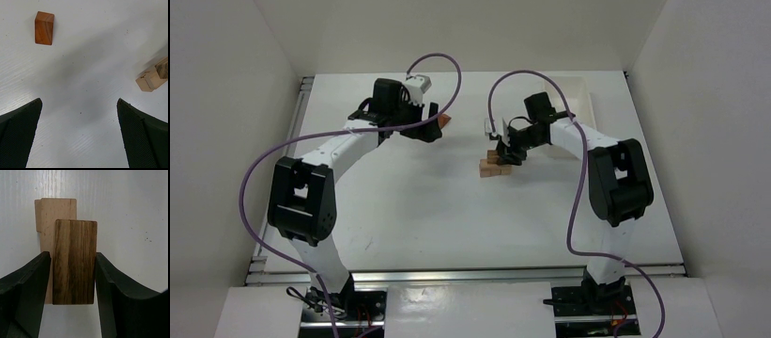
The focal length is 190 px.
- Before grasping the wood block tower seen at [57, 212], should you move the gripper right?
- no
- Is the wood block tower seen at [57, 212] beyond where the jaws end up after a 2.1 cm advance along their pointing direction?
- yes
